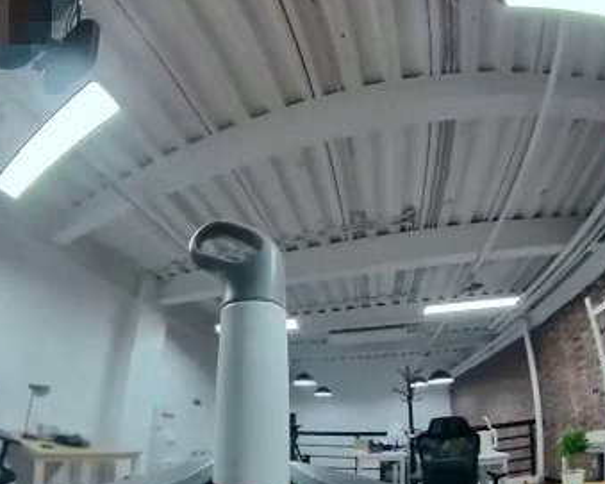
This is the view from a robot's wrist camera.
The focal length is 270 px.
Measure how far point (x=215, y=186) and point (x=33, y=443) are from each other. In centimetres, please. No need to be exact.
299cm

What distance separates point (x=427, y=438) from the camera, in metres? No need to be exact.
1.97m

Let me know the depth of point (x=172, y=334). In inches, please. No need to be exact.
177in

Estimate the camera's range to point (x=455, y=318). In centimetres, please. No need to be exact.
539cm

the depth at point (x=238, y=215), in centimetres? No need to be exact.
311cm

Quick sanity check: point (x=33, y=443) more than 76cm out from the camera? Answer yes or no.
yes

